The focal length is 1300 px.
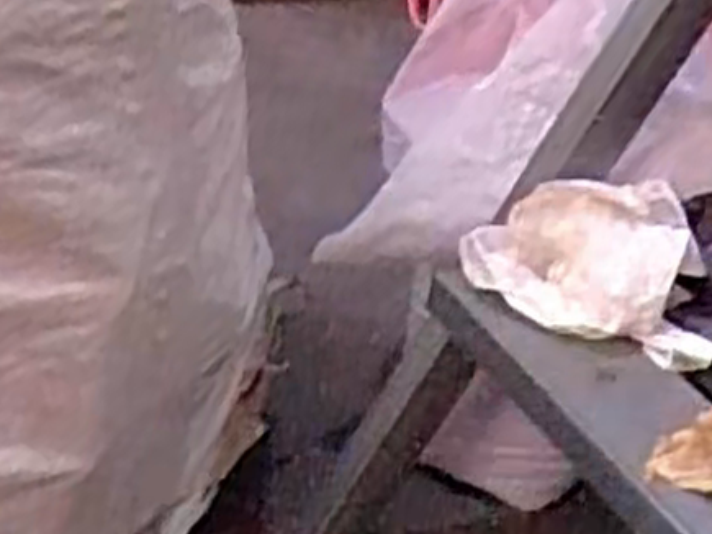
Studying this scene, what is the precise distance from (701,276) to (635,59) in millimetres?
183

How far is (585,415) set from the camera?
3.205 ft

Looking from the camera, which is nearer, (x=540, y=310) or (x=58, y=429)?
(x=58, y=429)

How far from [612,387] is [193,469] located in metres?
0.383

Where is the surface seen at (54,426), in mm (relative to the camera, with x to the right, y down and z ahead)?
(-202, 107, 869)

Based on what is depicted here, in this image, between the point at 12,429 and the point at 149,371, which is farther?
the point at 149,371

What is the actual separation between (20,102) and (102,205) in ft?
0.290

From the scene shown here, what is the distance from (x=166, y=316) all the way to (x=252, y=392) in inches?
10.46

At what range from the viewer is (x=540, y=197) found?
3.336 feet

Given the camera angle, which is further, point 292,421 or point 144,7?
point 292,421

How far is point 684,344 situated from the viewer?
0.954 meters

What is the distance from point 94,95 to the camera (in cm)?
83.2

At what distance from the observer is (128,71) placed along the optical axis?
846mm

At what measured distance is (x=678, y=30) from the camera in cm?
101.9

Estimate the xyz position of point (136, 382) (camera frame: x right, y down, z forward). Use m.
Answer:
(-0.161, 0.085, 0.953)

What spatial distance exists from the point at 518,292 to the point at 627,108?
7.86 inches

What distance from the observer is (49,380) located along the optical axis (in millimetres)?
852

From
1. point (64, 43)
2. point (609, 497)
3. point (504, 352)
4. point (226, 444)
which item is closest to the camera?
point (64, 43)

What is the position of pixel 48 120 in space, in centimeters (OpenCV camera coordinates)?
(-18.9, -9.0, 80.9)

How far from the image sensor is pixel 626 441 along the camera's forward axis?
963 mm

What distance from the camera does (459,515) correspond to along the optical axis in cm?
130.0

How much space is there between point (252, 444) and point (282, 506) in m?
0.064

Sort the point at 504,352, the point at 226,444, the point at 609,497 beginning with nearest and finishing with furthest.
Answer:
the point at 609,497
the point at 504,352
the point at 226,444
